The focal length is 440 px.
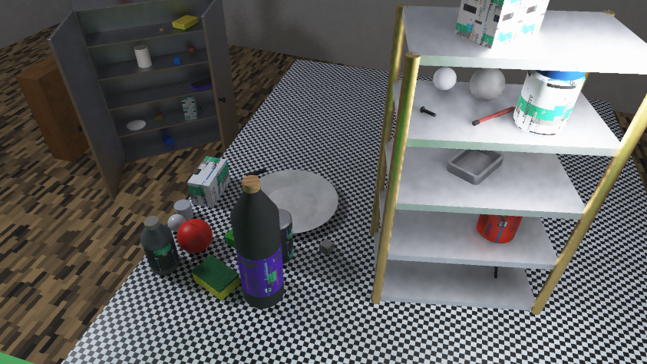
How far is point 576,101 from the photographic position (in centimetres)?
76.9

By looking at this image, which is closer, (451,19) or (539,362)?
(451,19)

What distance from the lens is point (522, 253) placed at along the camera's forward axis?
0.855 m

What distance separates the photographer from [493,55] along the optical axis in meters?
0.592

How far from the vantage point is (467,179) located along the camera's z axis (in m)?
0.807

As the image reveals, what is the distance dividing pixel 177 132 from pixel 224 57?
2.163ft

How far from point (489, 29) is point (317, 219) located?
639 millimetres

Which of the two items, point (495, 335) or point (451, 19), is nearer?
point (451, 19)

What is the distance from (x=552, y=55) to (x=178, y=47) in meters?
2.150

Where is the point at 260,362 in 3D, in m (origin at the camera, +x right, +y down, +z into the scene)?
(-0.119, 0.340, 0.833)

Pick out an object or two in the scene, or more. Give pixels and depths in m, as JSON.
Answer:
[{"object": "pencil", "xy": [493, 116], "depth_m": 0.717}, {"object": "plate", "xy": [302, 196], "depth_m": 1.185}, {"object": "ball", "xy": [487, 84], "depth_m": 0.728}, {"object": "cylinder", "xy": [183, 209], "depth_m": 1.087}]

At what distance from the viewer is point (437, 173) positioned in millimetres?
827

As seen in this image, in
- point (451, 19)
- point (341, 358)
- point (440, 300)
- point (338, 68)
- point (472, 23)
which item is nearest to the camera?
point (472, 23)

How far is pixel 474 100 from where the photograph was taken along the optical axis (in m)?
0.769

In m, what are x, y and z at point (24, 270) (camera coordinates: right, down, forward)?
(-1.273, 0.378, 1.875)

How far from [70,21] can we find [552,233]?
1991 millimetres

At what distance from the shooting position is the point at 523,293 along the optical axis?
0.946 metres

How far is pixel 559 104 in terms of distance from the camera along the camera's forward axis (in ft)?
2.112
